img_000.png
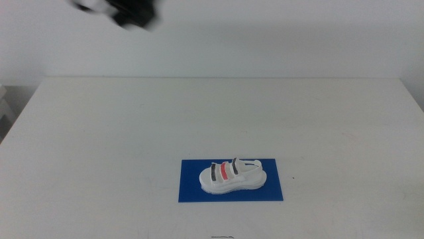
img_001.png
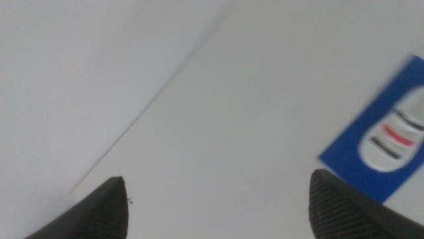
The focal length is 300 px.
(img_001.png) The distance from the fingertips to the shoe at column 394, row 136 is 34 cm.
